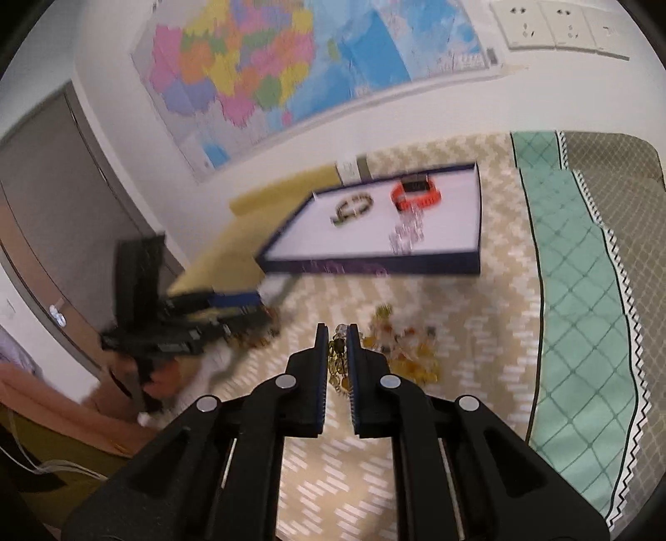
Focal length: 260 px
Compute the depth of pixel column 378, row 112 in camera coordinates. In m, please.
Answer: ~0.397m
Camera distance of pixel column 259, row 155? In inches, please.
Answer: ~23.4in
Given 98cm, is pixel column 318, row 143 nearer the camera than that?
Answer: yes
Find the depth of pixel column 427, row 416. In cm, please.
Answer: ~6.0cm
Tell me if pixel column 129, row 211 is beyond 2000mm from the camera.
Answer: no
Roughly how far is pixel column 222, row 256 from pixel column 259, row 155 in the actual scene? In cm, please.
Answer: ~27.6cm
